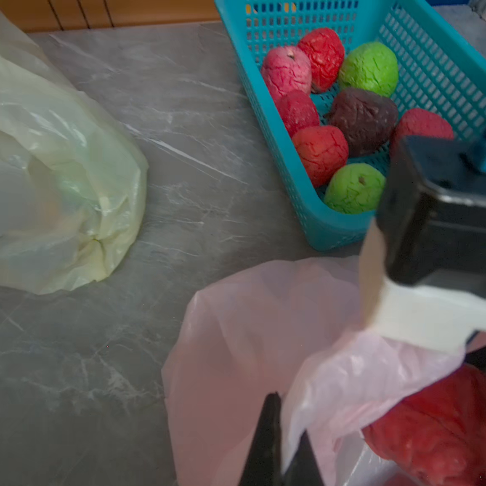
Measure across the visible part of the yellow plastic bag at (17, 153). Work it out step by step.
Real size ≈ 20.9 cm
Edge pixels: (17, 29), (17, 287)
Size in the image = 287 - 29 = 258 px
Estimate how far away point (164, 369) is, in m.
0.23
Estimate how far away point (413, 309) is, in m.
0.07
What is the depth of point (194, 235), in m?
0.29
